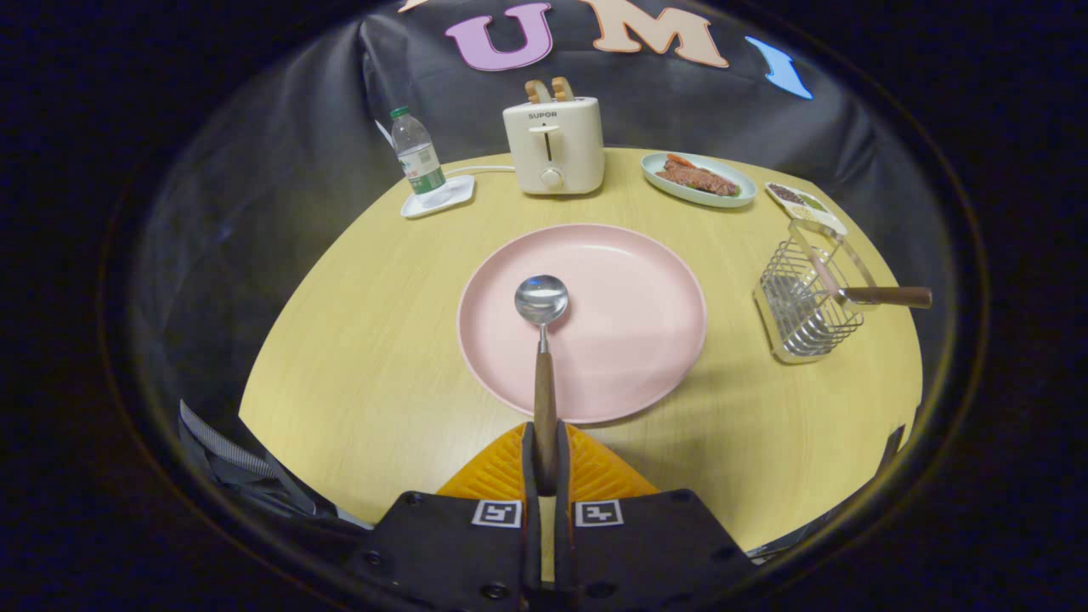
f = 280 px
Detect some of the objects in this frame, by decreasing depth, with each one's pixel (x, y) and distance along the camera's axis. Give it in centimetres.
1. white small tray: [457, 189]; 47.4 cm
2. light green plate: [653, 163]; 42.9 cm
3. cooked steak: [692, 177]; 34.0 cm
4. plastic bottle: [413, 146]; 32.8 cm
5. white toaster: [557, 147]; 30.7 cm
6. pink plate: [633, 325]; 23.1 cm

